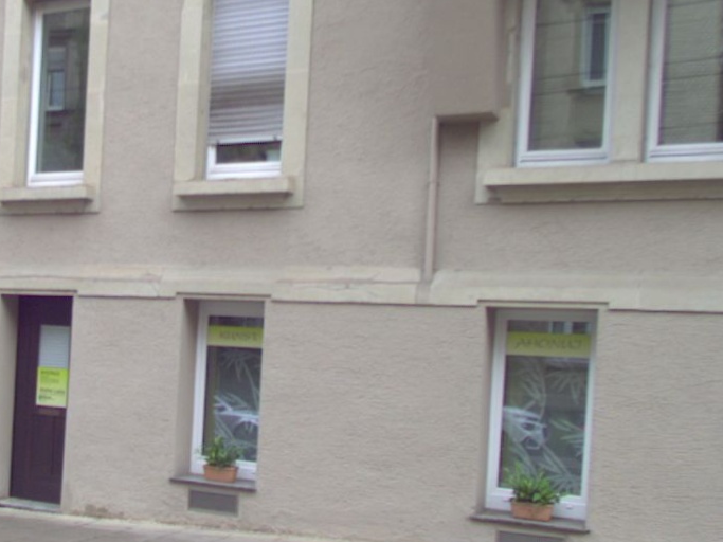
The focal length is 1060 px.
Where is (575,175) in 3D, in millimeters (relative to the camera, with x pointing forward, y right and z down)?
(8993, 1611, -710)

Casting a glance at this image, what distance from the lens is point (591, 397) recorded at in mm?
9334

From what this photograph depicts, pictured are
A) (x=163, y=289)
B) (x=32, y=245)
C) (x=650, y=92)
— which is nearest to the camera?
(x=650, y=92)

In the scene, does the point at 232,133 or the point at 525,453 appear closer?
the point at 525,453

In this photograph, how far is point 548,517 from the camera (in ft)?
29.5

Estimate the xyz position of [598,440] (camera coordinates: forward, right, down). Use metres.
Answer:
(9.20, 1.87, 1.36)

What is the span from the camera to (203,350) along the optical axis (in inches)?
408

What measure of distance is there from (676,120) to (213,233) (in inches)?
157

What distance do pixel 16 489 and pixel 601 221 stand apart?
21.0 feet

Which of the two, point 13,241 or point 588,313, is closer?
point 588,313

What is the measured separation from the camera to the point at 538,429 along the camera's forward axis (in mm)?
9599

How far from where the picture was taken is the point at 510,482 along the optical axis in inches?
380

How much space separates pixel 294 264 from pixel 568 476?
294 centimetres

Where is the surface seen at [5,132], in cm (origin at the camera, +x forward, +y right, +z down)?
(1103, -380, -148)

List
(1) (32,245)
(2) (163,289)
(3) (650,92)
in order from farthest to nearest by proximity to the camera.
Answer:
(1) (32,245), (2) (163,289), (3) (650,92)

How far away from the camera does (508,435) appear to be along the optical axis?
9492mm

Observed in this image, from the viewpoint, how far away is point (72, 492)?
10265mm

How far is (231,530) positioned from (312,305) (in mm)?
2148

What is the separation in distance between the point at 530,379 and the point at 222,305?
290cm

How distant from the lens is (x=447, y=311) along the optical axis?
365 inches

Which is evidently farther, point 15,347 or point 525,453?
point 15,347

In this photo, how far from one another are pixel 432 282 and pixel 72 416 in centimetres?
383

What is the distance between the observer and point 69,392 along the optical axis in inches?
427
